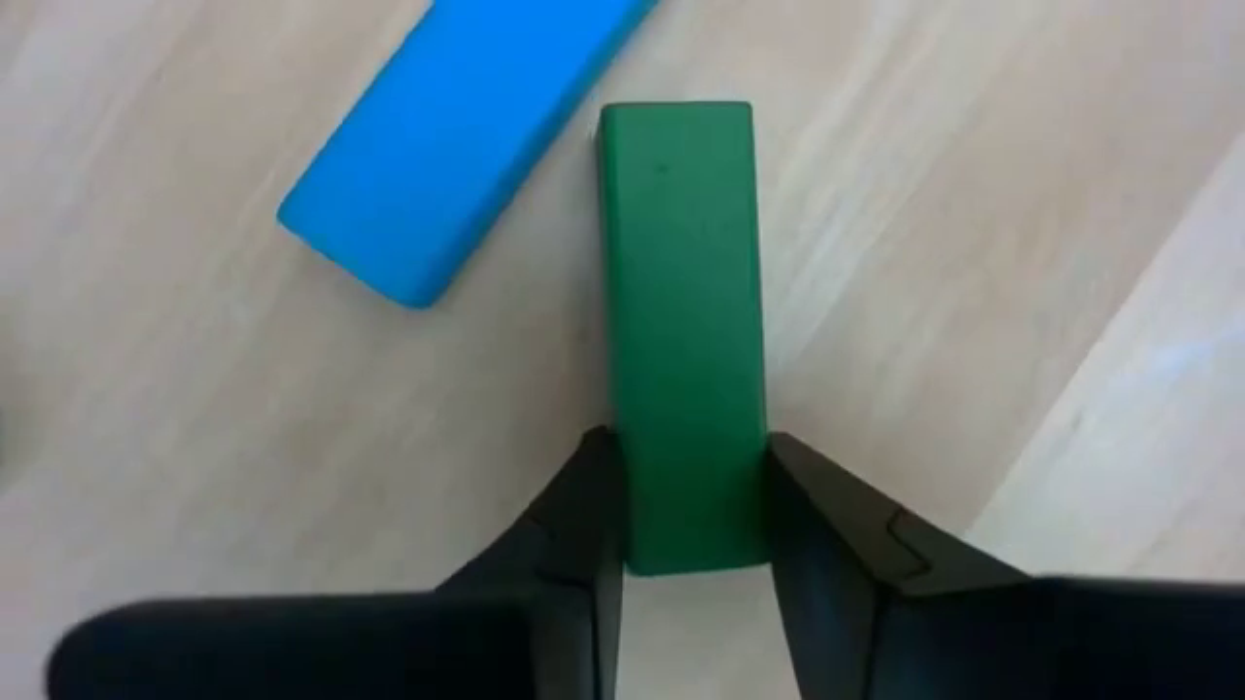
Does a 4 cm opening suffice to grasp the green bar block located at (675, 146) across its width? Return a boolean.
true

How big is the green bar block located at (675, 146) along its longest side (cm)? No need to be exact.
7 cm

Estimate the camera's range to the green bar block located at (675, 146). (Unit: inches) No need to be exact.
4 in

